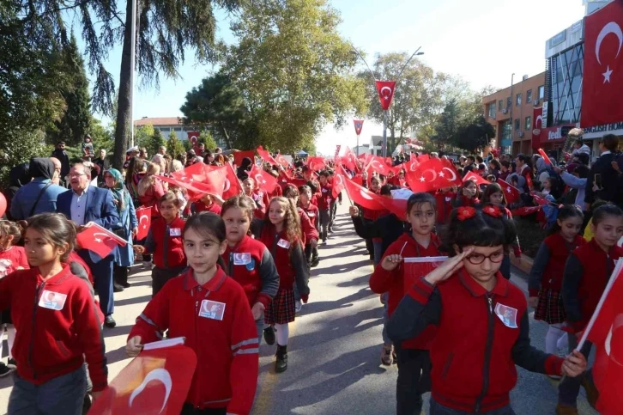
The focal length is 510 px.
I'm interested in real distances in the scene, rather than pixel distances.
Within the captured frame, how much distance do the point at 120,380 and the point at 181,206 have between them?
389 cm

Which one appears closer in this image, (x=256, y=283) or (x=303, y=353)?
(x=256, y=283)

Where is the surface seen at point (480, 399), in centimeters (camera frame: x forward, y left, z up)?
(224, -74, -84)

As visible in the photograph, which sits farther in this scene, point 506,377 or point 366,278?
point 366,278

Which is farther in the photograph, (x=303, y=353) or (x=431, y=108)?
(x=431, y=108)

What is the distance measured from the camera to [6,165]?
1295 centimetres

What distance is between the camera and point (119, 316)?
6.34m

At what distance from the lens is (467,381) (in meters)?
2.23

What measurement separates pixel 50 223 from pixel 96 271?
10.2ft

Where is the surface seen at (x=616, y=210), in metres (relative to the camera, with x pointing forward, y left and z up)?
(3.57, -2.14, -0.02)

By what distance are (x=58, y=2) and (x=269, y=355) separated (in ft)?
43.2

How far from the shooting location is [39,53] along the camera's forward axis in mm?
12867

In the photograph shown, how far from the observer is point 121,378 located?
2.11 meters

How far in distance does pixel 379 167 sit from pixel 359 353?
6827 mm

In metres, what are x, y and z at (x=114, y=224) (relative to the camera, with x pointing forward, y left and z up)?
(5.87, 2.27, -0.20)

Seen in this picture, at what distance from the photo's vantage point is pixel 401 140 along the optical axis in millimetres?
61844

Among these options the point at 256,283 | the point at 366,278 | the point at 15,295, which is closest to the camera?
the point at 15,295

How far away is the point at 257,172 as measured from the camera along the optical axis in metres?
8.32

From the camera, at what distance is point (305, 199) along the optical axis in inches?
290

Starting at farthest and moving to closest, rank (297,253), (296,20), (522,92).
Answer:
(522,92)
(296,20)
(297,253)

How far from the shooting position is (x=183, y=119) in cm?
4575

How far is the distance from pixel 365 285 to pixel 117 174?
168 inches

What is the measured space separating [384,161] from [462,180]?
469cm
